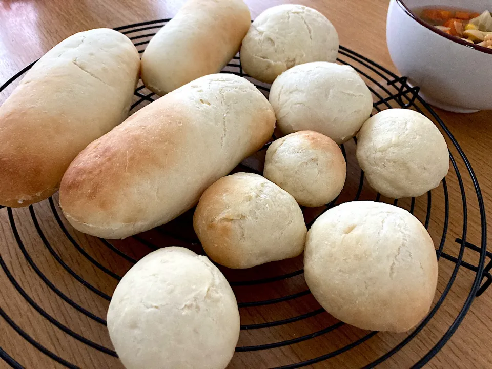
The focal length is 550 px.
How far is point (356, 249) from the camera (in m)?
0.28
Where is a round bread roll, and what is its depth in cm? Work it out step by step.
Position in the image: (371, 266)
Opposite edges: (315, 222), (428, 310)
Apparent size = sqrt((428 - 315)^2 + (310 - 222)^2) = 143 px
Actual size ≈ 7.4 cm
Distance = focal length * actual size / apparent size = 550 * 7.4 / 143 = 28.5 cm
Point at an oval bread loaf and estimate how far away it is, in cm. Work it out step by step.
Position in the image: (164, 157)
Opposite edges: (67, 218), (263, 95)
Apparent size = sqrt((263 - 67)^2 + (218 - 95)^2) = 231 px
Actual size ≈ 13.1 cm
Distance = focal length * actual size / apparent size = 550 * 13.1 / 231 = 31.2 cm
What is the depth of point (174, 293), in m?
0.26
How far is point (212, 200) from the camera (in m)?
0.30
